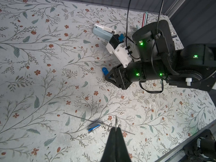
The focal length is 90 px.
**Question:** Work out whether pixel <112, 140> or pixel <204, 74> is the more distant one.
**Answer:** Pixel <204, 74>.

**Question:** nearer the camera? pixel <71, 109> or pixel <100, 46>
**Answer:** Pixel <71, 109>.

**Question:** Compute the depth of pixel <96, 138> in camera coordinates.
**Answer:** 29.3 centimetres.

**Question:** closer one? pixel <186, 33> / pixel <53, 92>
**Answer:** Pixel <53, 92>.

